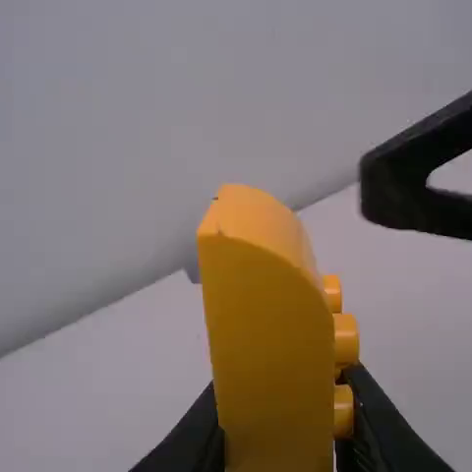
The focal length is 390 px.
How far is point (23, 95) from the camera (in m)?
0.273
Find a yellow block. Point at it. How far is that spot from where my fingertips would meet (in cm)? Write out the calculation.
Where the fingertips would meet: pixel (291, 379), depth ≈ 9.5 cm
Yellow block: pixel (268, 319), depth ≈ 6.0 cm
Ahead = object depth − fingertip depth = 6.0 − 9.5 = -3.5 cm
Right of the fingertips ≈ -0.4 cm
Down from the fingertips ≈ -2.2 cm
Distance = √(ahead² + right² + down²) = √((-3.5)² + (-0.4)² + (-2.2)²) = 4.2 cm
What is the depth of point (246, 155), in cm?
41.2
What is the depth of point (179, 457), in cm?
5.4
